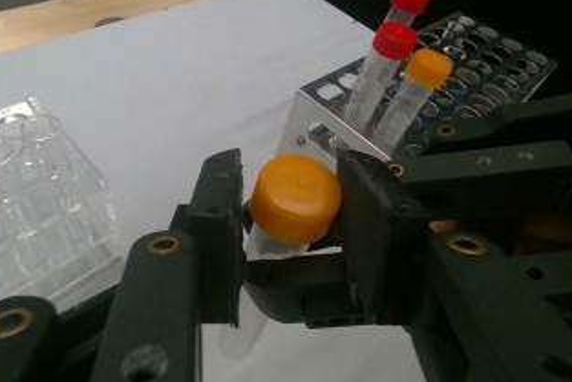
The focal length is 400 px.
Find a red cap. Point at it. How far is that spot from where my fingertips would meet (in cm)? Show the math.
Where the fingertips would meet: at (283, 184), depth ≈ 11.2 cm
Red cap: at (391, 42), depth ≈ 20.5 cm
Ahead = object depth - fingertip depth = 20.5 - 11.2 = 9.3 cm
Right of the fingertips ≈ 6.5 cm
Down from the fingertips ≈ -7.2 cm
Distance = sqrt(ahead^2 + right^2 + down^2) = sqrt(9.3^2 + 6.5^2 + (-7.2)^2) = 13.4 cm
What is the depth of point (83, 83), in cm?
33.9
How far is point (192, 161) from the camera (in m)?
0.304
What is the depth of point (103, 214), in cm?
20.3
